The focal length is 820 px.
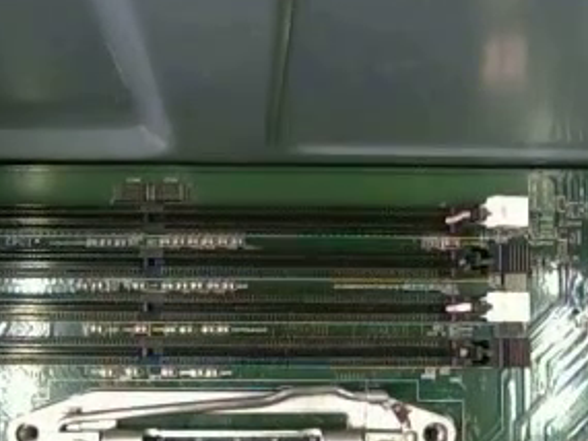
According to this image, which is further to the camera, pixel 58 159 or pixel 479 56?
pixel 58 159

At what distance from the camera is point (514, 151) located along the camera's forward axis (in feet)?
0.625

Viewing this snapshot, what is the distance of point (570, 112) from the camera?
0.161 metres

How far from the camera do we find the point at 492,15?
4.56 inches

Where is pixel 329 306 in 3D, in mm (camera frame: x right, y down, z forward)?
(8, 20, 188)

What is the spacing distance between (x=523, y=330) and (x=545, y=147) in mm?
43

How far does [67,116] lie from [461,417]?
111 mm

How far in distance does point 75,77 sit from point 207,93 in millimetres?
24

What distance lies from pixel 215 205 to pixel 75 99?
0.043m

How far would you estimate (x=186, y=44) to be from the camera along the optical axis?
12.5 centimetres

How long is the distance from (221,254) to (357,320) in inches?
1.37

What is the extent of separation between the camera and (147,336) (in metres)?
0.185

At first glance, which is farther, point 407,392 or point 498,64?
point 407,392

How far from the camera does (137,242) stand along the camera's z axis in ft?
0.618

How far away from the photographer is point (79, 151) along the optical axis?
190 millimetres

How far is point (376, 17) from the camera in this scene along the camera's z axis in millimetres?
116

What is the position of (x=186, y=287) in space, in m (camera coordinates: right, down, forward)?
(-0.025, 0.016, 0.187)

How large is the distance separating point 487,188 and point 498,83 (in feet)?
0.180

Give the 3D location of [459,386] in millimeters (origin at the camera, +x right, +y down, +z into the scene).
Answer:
(38, 39, 189)

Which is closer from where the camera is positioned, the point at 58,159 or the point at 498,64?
the point at 498,64

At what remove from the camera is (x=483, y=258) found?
0.600 feet
